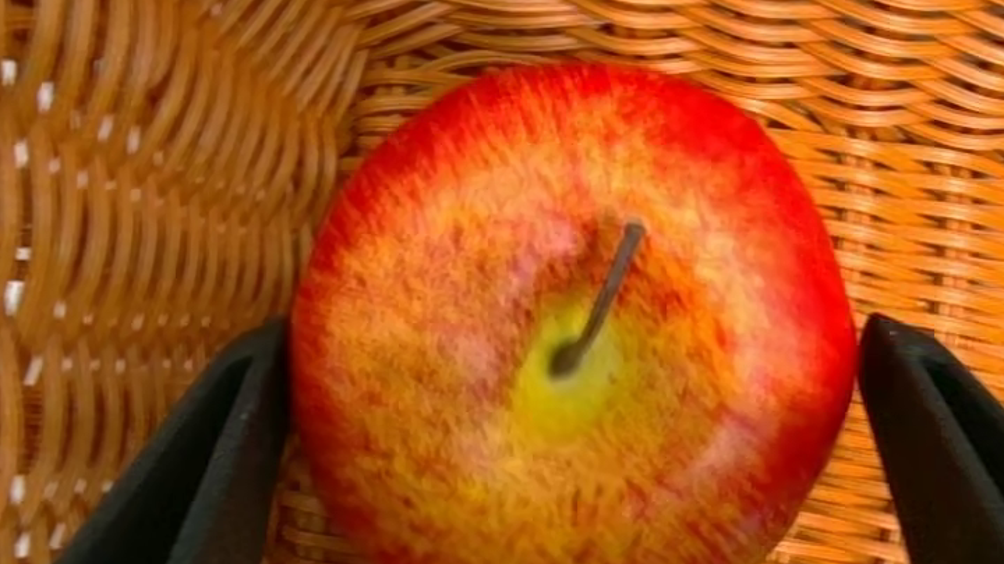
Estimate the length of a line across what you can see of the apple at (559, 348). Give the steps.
True size ≈ 7.1 cm
Edge pixels: (289, 348), (855, 348)
Size in pixels = 855 - 289 = 566 px
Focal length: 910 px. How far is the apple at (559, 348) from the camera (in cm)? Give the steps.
Distance from the camera = focal length × true size / size in pixels = 910 × 7.1 / 566 = 11.4 cm
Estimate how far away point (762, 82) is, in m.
0.177
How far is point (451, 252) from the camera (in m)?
0.107
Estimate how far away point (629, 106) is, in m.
0.109
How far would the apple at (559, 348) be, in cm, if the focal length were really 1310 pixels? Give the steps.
Distance from the camera = focal length × true size / size in pixels = 1310 × 7.1 / 566 = 16.4 cm
